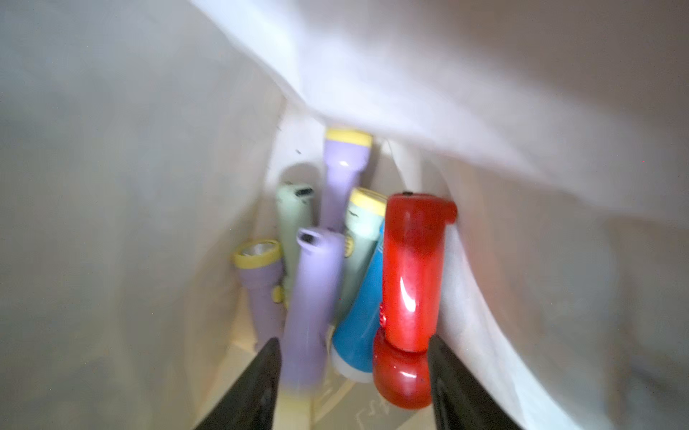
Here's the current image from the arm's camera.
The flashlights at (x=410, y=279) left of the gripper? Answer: No.
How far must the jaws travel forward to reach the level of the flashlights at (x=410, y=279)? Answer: Approximately 41mm.
